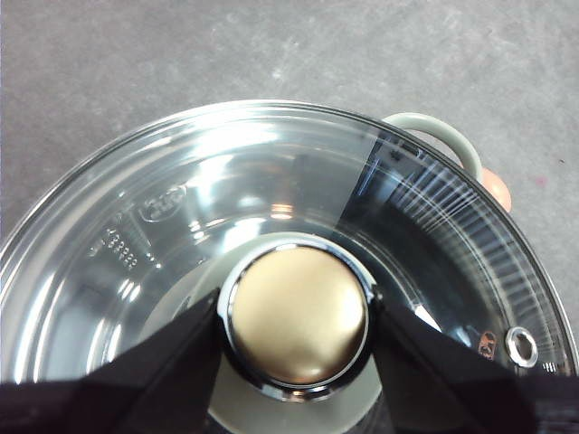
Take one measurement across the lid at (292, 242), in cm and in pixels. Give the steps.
Physical size ≈ 23.1 cm
Edge pixels: (7, 242), (526, 242)
Size in pixels = 526 - 7 = 519 px
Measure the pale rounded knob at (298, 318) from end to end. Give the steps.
Physical size ≈ 3.5 cm
Edge pixels: (298, 247), (298, 384)
Size in pixels = 384 - 247 = 137 px
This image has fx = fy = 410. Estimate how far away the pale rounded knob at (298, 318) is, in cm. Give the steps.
Depth = focal length * physical size / size in pixels = 410 * 3.5 / 137 = 10.5 cm
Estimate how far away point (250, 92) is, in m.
0.39
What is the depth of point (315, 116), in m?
0.22
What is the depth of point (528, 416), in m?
0.05
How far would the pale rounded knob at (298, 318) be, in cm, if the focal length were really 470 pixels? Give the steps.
Depth = focal length * physical size / size in pixels = 470 * 3.5 / 137 = 12.0 cm
